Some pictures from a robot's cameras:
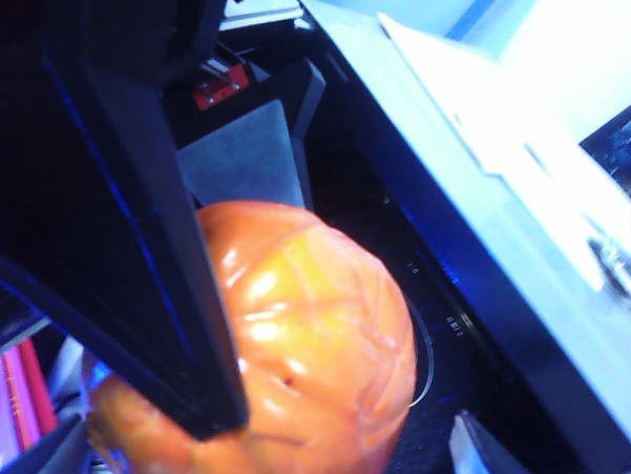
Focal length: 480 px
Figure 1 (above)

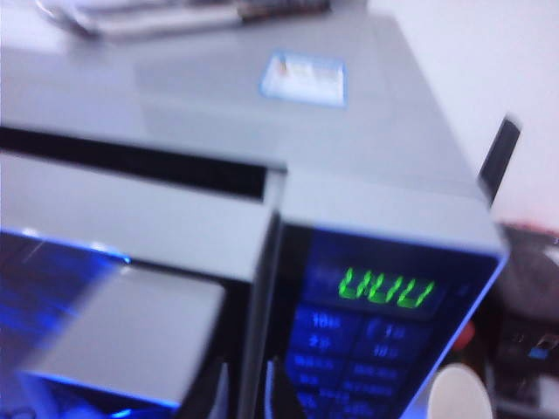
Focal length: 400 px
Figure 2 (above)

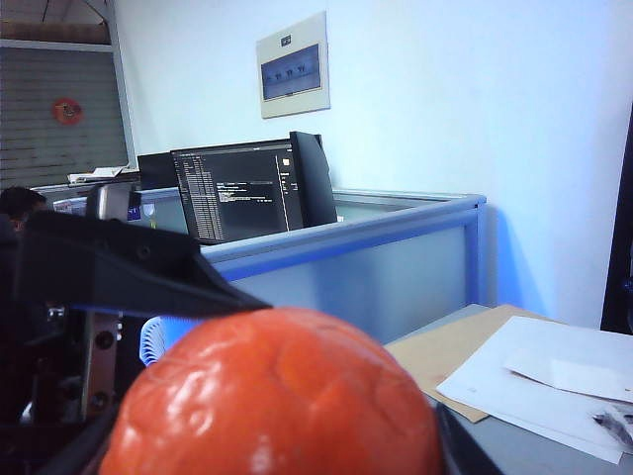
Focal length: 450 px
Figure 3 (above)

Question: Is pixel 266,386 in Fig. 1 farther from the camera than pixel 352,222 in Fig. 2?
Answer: no

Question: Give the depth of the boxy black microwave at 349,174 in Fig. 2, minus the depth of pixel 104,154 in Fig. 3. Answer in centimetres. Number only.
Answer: -272.1

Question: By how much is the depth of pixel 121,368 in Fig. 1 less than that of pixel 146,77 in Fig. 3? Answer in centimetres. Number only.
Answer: 241.5

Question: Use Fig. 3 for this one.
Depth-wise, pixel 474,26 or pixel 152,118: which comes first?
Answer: pixel 474,26

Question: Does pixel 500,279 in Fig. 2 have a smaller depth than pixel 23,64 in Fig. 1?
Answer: no

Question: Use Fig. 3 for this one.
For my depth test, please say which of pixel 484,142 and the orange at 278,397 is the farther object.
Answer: pixel 484,142

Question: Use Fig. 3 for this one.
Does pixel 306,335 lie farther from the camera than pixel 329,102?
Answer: no

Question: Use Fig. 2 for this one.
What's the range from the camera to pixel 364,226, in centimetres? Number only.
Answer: 13.3

